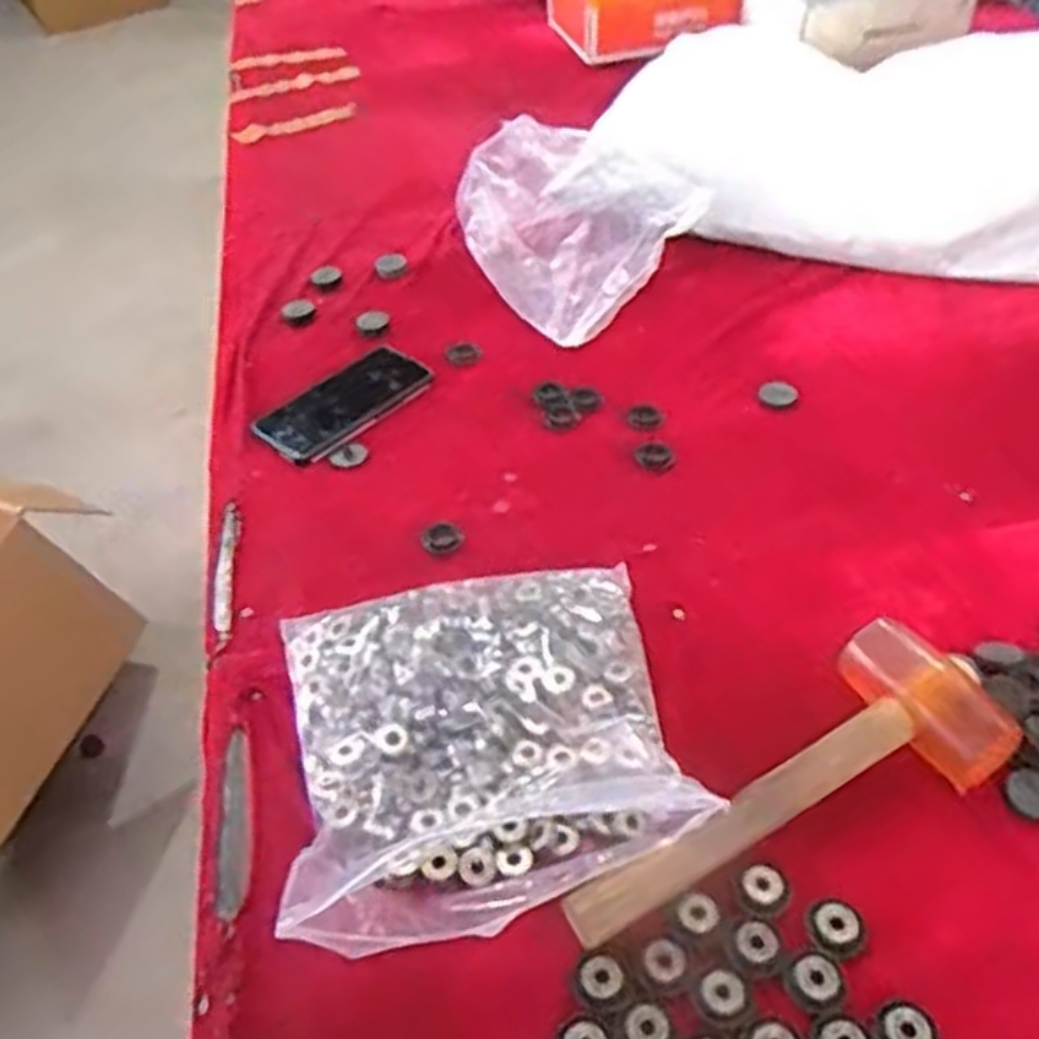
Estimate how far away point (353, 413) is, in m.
0.911
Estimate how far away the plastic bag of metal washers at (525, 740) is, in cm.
62.2
